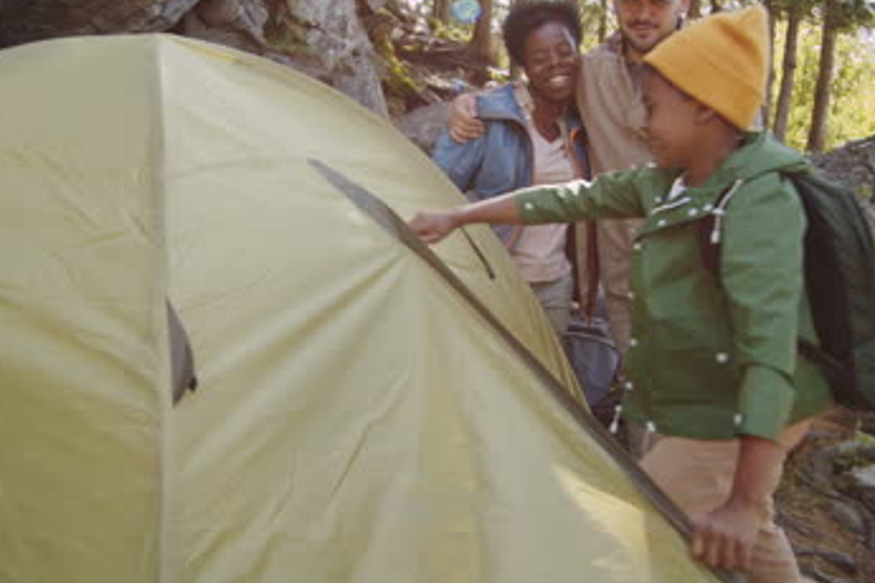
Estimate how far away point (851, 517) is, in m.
4.346
